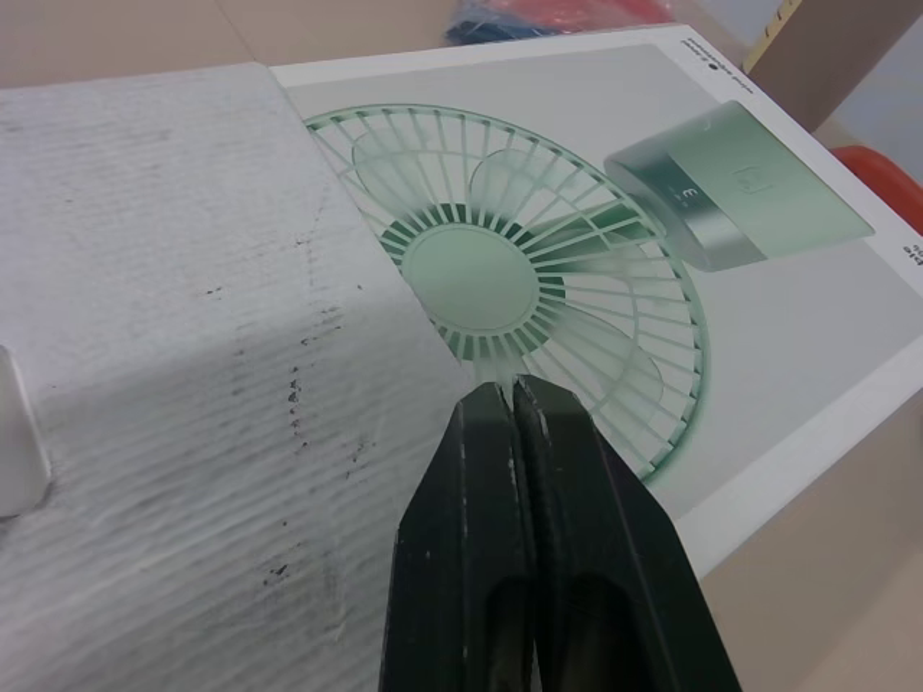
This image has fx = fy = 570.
In real life, the fan @ (542,274) is about 4in long.
The fan @ (542,274) sits 5in from the camera.
